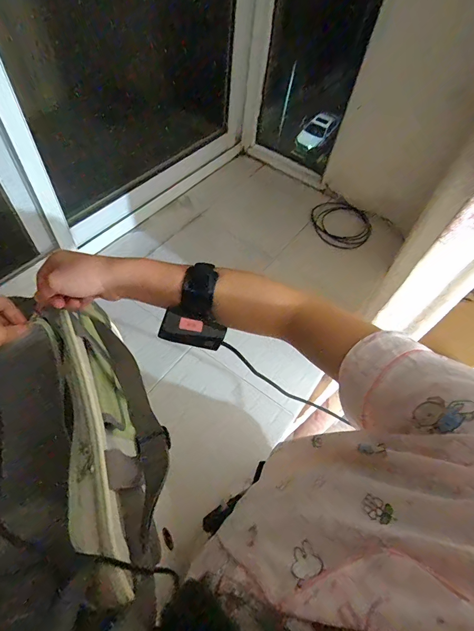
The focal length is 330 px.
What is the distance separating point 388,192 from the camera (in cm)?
77.7

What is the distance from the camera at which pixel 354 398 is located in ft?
1.003

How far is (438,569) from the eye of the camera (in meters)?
0.174

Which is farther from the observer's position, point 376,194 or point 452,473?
point 376,194

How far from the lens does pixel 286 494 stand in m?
0.313

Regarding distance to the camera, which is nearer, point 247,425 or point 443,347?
point 247,425

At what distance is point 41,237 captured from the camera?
2.144ft

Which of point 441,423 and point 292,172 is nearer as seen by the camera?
point 441,423

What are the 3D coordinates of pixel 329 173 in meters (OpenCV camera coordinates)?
(0.262, -0.404, 0.947)

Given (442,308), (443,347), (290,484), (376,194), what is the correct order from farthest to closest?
(443,347) > (376,194) > (442,308) > (290,484)

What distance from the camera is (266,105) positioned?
958mm

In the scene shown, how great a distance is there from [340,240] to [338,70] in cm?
38.3

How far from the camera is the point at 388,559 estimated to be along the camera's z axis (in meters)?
0.192

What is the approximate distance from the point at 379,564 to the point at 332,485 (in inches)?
2.92

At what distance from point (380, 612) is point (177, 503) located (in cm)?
43.1

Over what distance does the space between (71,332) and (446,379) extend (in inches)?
15.03

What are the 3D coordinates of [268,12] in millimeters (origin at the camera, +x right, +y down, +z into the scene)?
(76, -719, 793)

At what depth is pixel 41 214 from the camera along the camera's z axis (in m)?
0.625

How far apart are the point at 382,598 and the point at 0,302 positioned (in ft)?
1.428

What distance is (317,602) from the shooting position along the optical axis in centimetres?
19.4

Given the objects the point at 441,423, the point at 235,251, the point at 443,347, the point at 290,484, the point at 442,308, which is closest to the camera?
the point at 441,423

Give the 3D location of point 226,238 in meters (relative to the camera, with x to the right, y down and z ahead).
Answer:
(-0.029, -0.218, 0.946)
